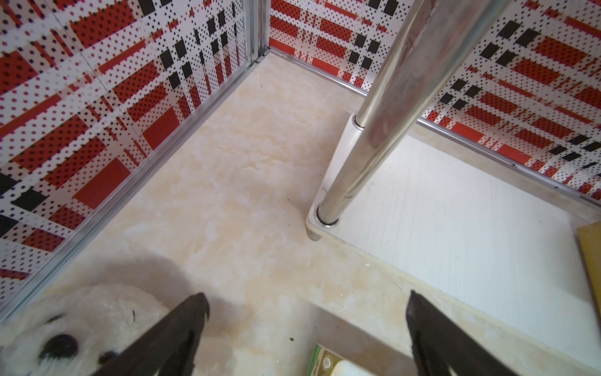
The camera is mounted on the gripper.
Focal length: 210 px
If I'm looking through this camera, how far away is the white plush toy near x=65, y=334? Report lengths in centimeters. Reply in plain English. It's roughly 15 cm from the lens.
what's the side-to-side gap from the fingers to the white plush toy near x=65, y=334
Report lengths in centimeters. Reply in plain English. It's 17 cm left.
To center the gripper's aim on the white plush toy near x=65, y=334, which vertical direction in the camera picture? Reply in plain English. The gripper should go down.
